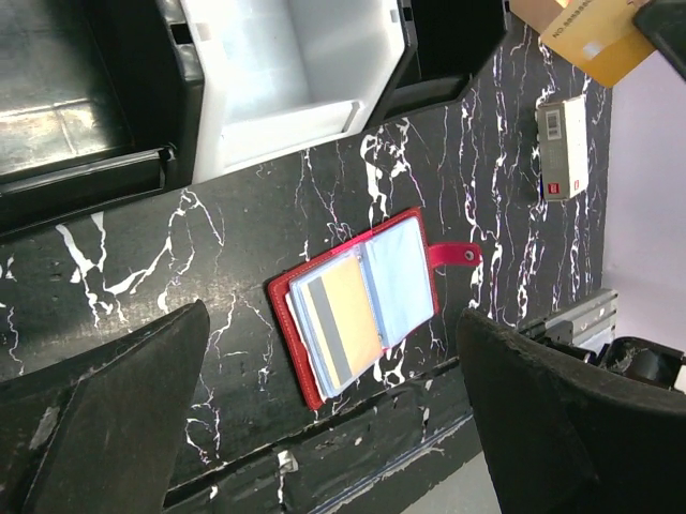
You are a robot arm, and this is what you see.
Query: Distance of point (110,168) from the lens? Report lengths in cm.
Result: ~17.4 cm
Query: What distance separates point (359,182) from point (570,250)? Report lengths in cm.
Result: ~42.1 cm
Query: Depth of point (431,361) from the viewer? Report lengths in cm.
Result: ~40.3 cm
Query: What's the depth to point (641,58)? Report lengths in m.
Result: ~0.221 m
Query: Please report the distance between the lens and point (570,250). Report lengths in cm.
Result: ~59.5 cm
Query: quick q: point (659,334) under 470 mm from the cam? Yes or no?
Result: no
